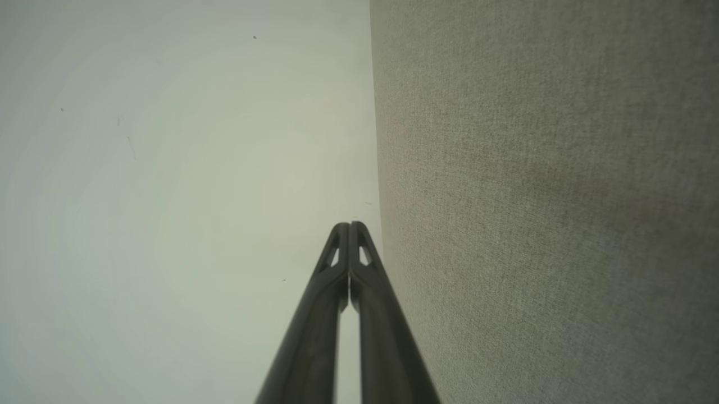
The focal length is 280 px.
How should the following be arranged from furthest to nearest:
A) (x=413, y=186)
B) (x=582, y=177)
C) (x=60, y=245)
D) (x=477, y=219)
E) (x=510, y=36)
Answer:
(x=60, y=245)
(x=413, y=186)
(x=477, y=219)
(x=510, y=36)
(x=582, y=177)

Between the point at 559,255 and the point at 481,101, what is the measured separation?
0.090 metres

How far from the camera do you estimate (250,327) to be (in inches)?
25.43

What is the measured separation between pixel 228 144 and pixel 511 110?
0.514 m

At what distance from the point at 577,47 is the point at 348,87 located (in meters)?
0.484

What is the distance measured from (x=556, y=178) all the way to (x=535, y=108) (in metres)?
0.033

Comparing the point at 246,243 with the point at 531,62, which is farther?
the point at 246,243

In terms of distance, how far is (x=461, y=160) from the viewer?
0.187 meters

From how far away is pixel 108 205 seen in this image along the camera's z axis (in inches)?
20.19

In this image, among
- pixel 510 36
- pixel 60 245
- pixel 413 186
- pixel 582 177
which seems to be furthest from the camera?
pixel 60 245

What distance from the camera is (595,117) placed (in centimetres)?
9.8

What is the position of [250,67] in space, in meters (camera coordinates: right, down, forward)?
(-0.196, -0.242, 0.498)

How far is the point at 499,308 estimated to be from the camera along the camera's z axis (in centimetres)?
17.2

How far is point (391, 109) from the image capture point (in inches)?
12.78

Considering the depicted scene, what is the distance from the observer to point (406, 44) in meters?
0.255

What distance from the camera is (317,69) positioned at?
52.2cm

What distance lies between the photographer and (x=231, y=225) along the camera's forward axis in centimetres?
56.5

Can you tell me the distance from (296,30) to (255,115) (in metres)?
0.171

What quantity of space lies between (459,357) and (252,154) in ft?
1.587

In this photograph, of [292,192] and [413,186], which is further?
[292,192]

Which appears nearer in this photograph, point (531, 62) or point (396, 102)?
point (531, 62)

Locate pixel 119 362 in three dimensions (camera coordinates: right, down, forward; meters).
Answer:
(-0.558, 0.377, 0.615)

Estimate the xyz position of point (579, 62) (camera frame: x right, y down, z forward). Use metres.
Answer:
(0.082, -0.052, 0.100)
